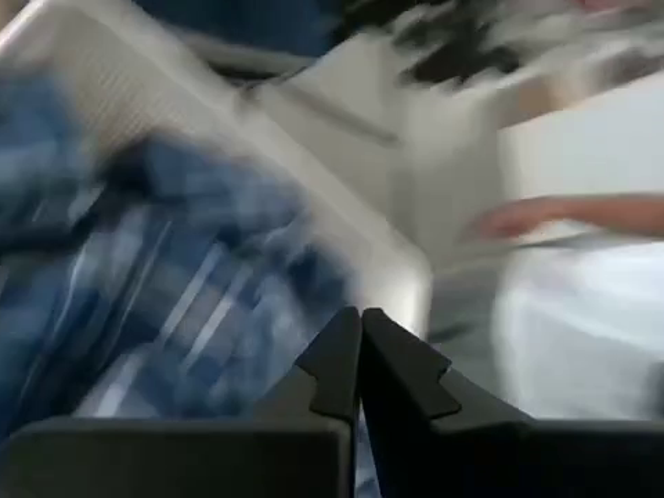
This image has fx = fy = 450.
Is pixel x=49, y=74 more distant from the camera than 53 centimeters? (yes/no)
No
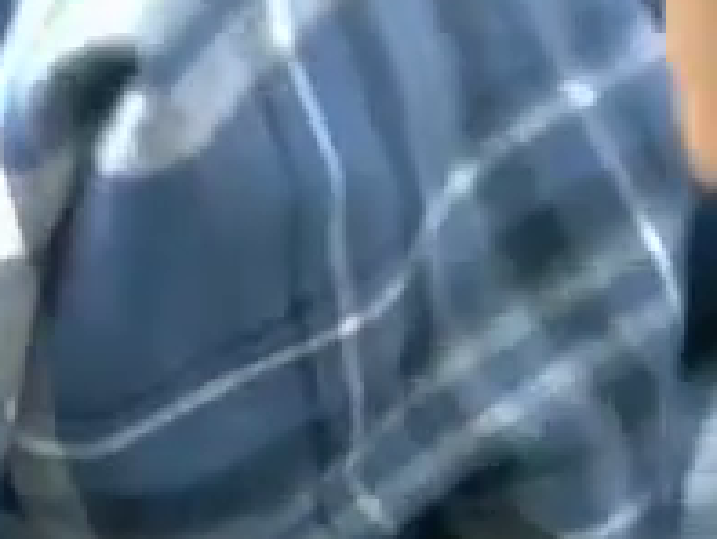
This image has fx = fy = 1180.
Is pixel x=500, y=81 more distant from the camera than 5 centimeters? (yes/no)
Yes
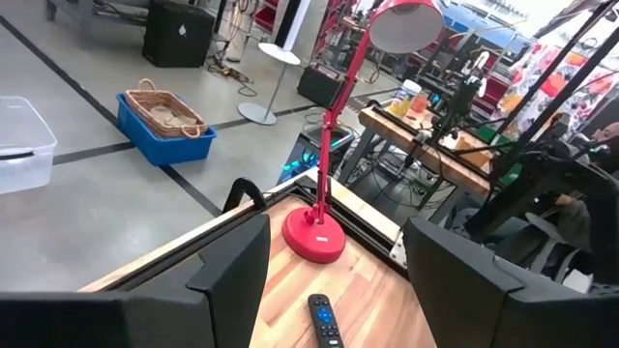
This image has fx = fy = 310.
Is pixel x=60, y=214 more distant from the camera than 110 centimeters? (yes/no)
Yes
